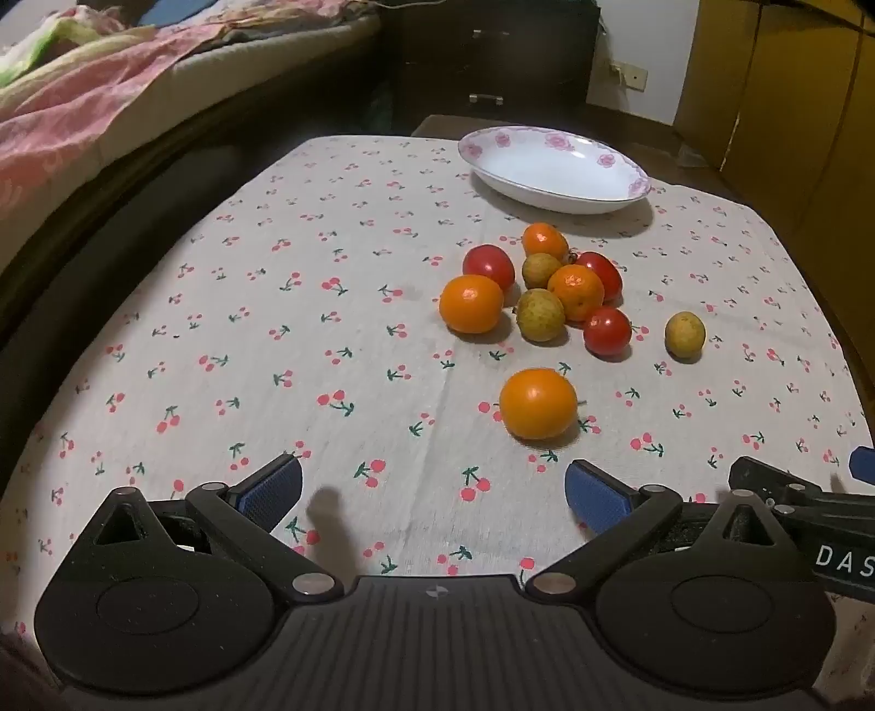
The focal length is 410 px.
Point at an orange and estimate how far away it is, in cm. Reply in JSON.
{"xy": [536, 401], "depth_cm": 17.4}
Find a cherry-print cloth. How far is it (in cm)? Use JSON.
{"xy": [290, 327], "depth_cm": 22.9}
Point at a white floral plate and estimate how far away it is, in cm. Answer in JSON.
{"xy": [548, 169], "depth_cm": 37.8}
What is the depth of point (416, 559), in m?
0.15
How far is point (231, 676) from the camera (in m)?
0.04
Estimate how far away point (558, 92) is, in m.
0.89
